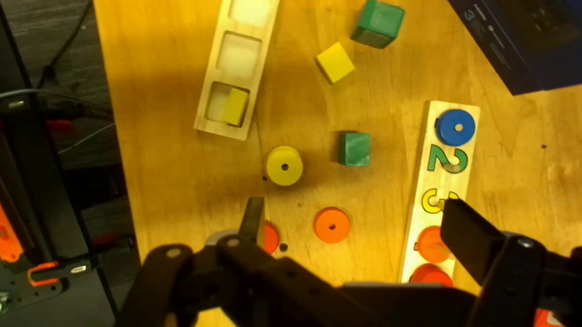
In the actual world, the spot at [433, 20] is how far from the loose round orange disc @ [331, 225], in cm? ~23.9 cm
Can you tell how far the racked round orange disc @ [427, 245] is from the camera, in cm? ~34.6 cm
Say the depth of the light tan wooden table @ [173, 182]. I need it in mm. ~347 mm
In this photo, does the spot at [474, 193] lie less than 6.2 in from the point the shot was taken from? no
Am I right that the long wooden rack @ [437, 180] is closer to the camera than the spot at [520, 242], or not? no
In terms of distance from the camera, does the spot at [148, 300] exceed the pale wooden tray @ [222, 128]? no
